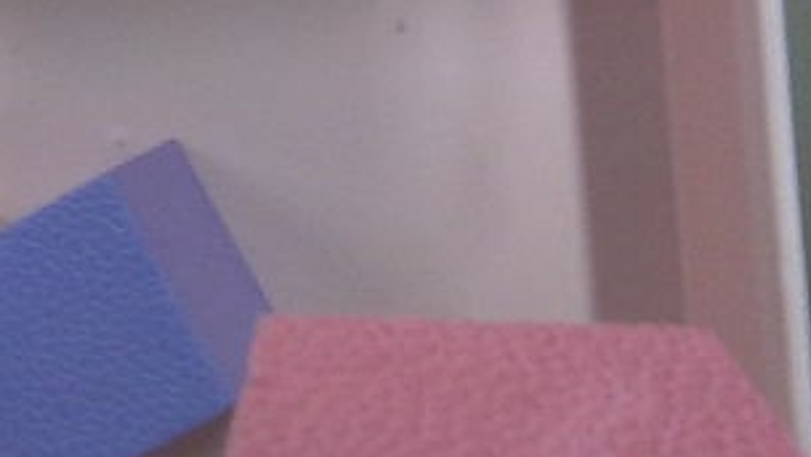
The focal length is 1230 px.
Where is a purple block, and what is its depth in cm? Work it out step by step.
Position in the image: (83, 336)
Opposite edges: (33, 216), (158, 444)
Size in pixels = sqrt((158 - 33)^2 + (444 - 216)^2) = 260 px
Physical size ≈ 6.1 cm
Depth = focal length * physical size / size in pixels = 1230 * 6.1 / 260 = 28.9 cm
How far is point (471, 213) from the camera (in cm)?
33.7
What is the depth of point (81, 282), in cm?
28.9
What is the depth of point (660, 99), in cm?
33.0
